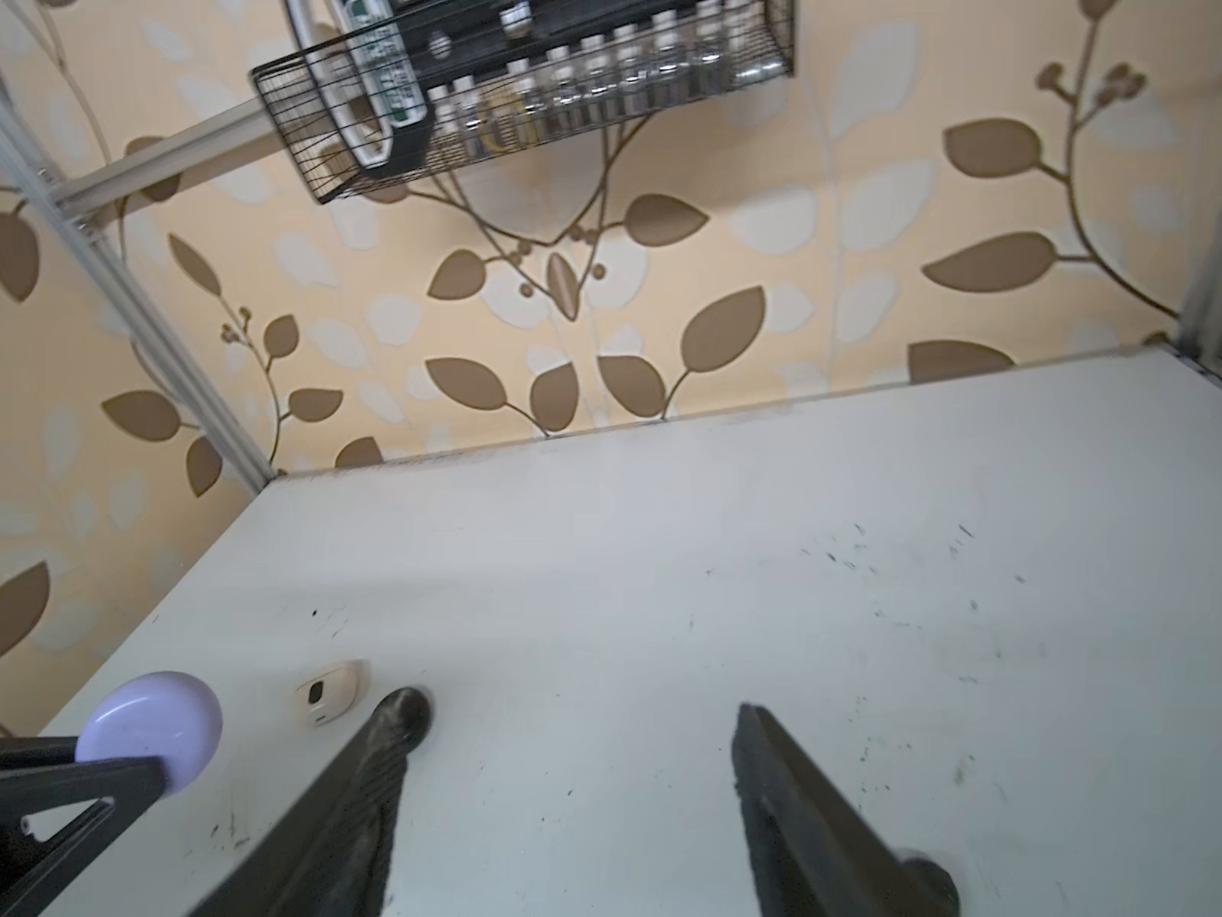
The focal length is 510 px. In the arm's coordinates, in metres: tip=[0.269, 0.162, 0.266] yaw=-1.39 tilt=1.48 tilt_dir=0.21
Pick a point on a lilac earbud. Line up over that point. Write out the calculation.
Lilac earbud: pixel (160, 717)
Going straight down, the gripper lands: below the picture
Error right in the picture ≈ -0.195 m
Error up in the picture ≈ 0.075 m
Picture right, in the arm's axes = (cos(yaw), sin(yaw)) = (cos(-1.39), sin(-1.39)) = (0.180, -0.984)
Picture up, in the arm's axes = (-sin(yaw), cos(yaw)) = (0.984, 0.180)
Move = error right × picture right + error up × picture up = -0.195 × (0.180, -0.984) + 0.075 × (0.984, 0.180) = (0.039, 0.205) m
Goal = tip + move = (0.269, 0.162) + (0.039, 0.205) = (0.308, 0.367) m
Distance to move = √(0.039² + 0.205²) = 0.209 m
Lined up to begin with (within 0.02 m)? 0.209 ≥ 0.02, so no
